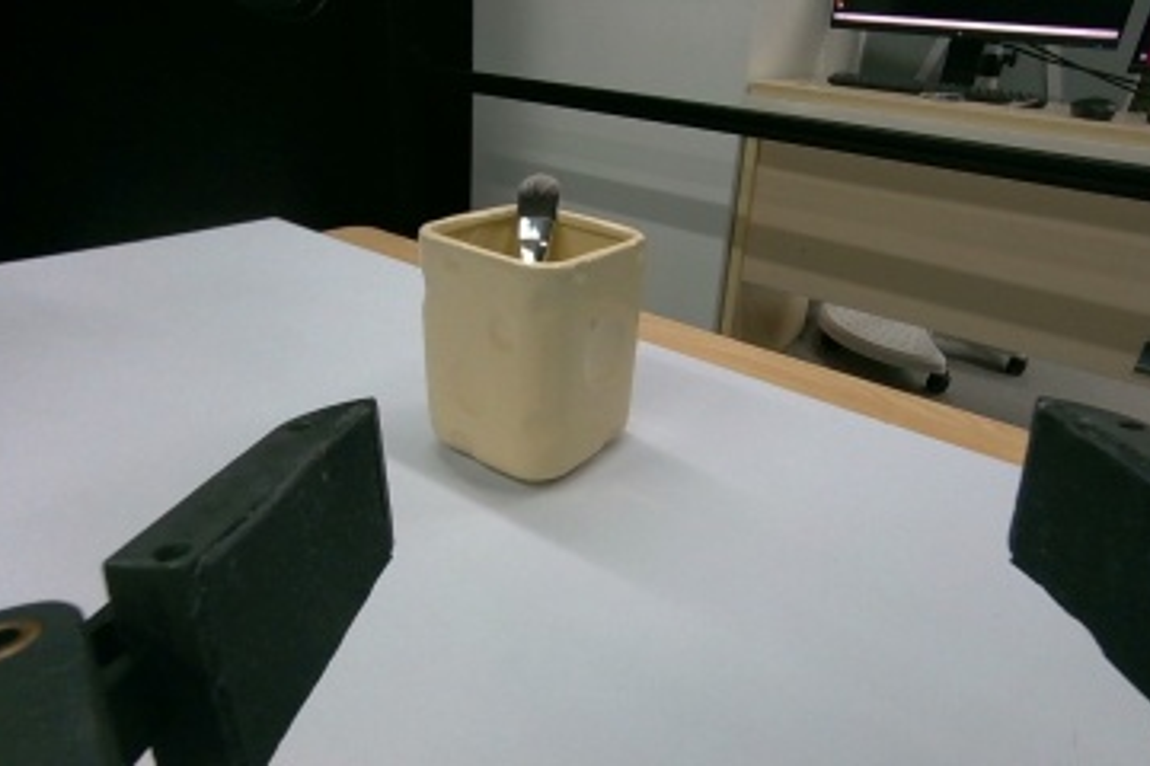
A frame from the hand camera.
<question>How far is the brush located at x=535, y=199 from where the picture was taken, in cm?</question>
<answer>34.0 centimeters</answer>
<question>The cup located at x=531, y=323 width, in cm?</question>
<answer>9.4 centimeters</answer>
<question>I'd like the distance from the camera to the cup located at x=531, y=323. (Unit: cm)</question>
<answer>27.8 centimeters</answer>
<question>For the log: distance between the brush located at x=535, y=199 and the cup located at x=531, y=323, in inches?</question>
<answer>3.6 inches</answer>
